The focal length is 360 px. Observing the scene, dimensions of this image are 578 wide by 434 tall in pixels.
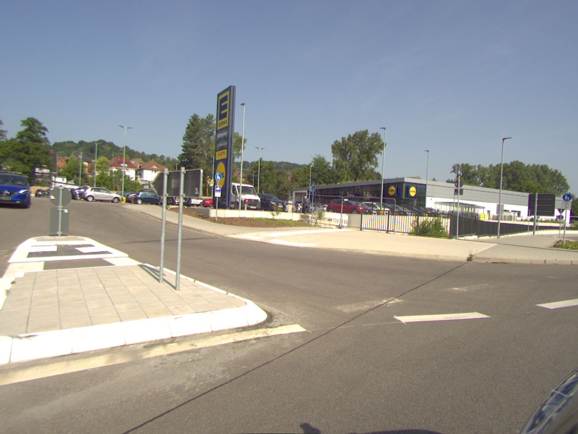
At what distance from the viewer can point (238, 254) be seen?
1047cm

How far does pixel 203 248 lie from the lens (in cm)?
1135

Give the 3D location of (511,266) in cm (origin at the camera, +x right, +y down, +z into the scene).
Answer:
(657, 141, 1090)

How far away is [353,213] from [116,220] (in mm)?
19065

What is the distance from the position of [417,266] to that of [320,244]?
4234 mm

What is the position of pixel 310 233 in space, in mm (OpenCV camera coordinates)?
(1014, 757, 17660)

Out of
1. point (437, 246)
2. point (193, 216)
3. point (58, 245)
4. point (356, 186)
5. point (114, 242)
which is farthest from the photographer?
point (356, 186)

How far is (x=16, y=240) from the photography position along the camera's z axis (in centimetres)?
1040

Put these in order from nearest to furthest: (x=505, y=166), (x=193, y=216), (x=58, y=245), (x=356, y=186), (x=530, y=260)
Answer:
(x=58, y=245), (x=530, y=260), (x=193, y=216), (x=505, y=166), (x=356, y=186)

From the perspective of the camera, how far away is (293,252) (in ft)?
37.6

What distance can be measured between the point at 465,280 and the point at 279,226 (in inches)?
547

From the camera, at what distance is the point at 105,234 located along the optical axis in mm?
12777

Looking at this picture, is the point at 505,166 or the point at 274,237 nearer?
the point at 274,237

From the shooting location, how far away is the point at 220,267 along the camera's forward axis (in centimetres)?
839

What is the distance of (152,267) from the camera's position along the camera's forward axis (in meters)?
8.01

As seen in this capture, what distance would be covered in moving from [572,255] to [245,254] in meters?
11.8

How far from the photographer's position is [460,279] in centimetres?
842

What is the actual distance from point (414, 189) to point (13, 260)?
6674 centimetres

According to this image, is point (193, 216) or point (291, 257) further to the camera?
point (193, 216)

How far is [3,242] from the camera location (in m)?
10.1

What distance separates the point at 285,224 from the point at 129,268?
15.9 metres

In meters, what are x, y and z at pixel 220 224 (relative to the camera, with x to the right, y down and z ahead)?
(-3.62, 0.40, 18.78)
